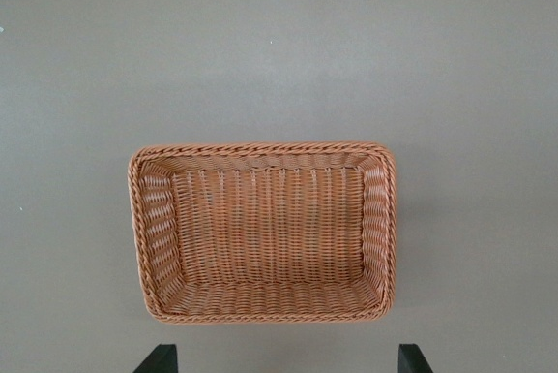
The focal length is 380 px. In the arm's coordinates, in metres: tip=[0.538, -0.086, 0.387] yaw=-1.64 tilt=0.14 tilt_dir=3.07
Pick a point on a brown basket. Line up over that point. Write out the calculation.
Brown basket: pixel (256, 233)
Where the gripper would land: (305, 193)
Offset right in the picture ≈ -0.072 m
Offset up in the picture ≈ -0.056 m
Picture right, in the arm's axes = (cos(yaw), sin(yaw)) = (cos(-1.64), sin(-1.64)) = (-0.069, -0.998)
Picture up, in the arm's axes = (-sin(yaw), cos(yaw)) = (0.998, -0.069)
Move = offset right × picture right + offset up × picture up = -0.072 × (-0.069, -0.998) + (-0.056) × (0.998, -0.069) = (-0.051, 0.076) m
Target = tip + move = (0.538, -0.086) + (-0.051, 0.076) = (0.487, -0.010) m
Distance to move = √((-0.051)² + 0.076²) = 0.092 m
Already lined up (within 0.02 m)? 0.092 ≥ 0.02, so no
